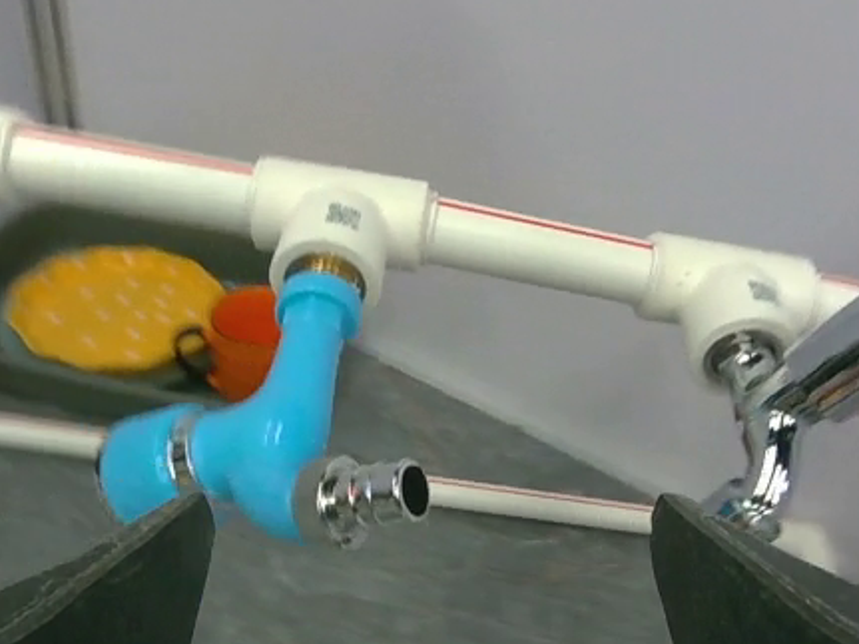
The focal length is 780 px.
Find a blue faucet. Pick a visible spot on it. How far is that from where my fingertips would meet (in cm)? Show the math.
Where the fingertips would meet: pixel (429, 513), depth ≈ 14.9 cm
Blue faucet: pixel (254, 453), depth ≈ 20.4 cm
Forward = object depth - fingertip depth = 20.4 - 14.9 = 5.5 cm
Right of the fingertips ≈ -4.7 cm
Down from the fingertips ≈ -0.8 cm
Straight-line distance = √(forward² + right² + down²) = √(5.5² + (-4.7)² + (-0.8)²) = 7.3 cm
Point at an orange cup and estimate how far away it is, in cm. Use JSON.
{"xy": [240, 333], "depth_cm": 67.8}
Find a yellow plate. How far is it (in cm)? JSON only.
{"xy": [104, 308], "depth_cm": 75.4}
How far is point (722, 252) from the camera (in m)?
0.291
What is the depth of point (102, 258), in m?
0.797
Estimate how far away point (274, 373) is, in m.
0.224
